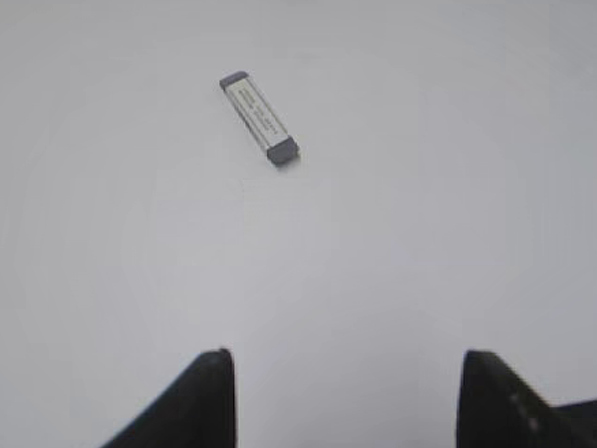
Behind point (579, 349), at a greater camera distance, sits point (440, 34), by 7.5 centimetres.
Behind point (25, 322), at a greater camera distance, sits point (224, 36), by 6.7 centimetres.
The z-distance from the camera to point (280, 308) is 32.9 centimetres.
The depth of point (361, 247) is 34.2 centimetres.
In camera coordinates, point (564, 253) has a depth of 34.1 centimetres.
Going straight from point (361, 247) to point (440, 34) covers 14.6 centimetres.
